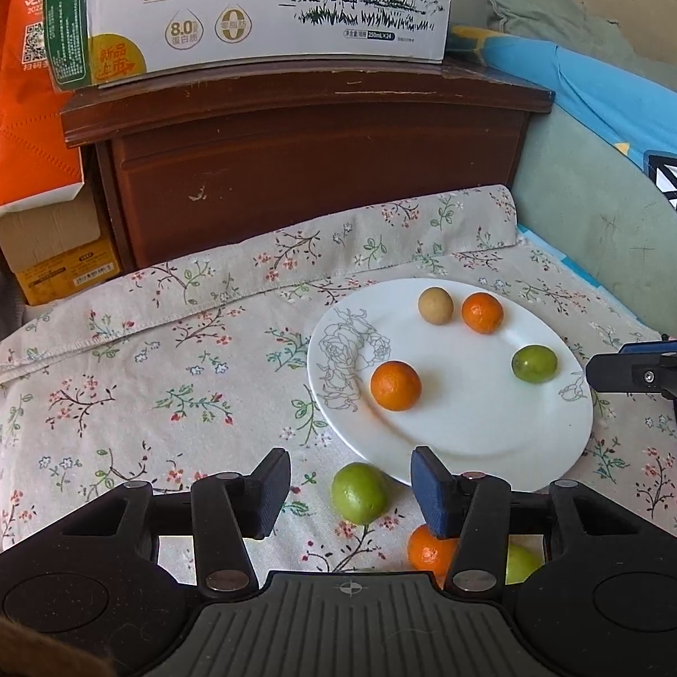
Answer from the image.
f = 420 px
Operator: Would nudging the camera rightward bring the floral cloth at pixel (171, 374) closer to the middle of the view?
Robot: no
Operator: Where would you grab the white plate at pixel (485, 420), its left or right side, to pull it in toward the middle of the image?
Robot: left
